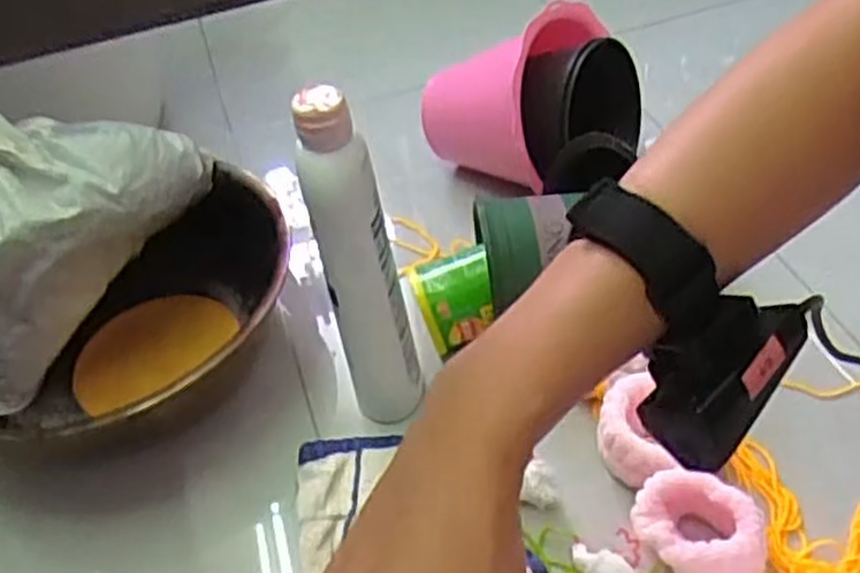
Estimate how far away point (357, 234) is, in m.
0.528
